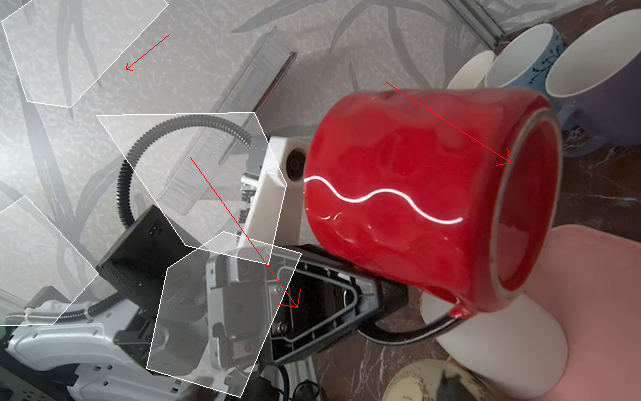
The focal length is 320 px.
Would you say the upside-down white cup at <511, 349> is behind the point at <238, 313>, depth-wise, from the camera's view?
Yes.
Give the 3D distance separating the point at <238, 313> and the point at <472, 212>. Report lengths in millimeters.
147 mm.
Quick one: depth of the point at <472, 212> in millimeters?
101 mm.
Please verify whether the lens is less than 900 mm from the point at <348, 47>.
Yes.
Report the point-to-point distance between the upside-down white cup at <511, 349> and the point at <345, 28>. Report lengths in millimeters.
624 mm.
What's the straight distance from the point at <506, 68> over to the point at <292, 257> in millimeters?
389 mm.
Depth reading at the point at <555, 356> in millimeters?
260 mm.
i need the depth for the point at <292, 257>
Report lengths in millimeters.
190 mm.
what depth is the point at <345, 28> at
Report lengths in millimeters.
681 mm.
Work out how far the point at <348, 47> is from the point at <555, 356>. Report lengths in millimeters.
614 mm.
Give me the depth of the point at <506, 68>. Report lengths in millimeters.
416 mm.
